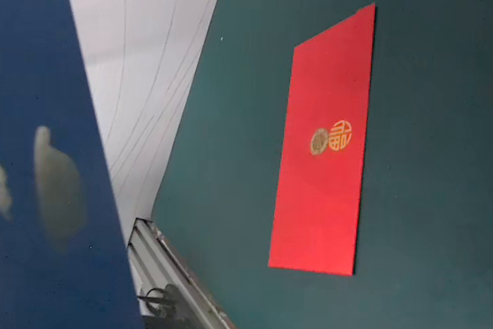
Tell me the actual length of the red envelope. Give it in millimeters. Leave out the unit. 215
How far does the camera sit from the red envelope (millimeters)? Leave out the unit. 399
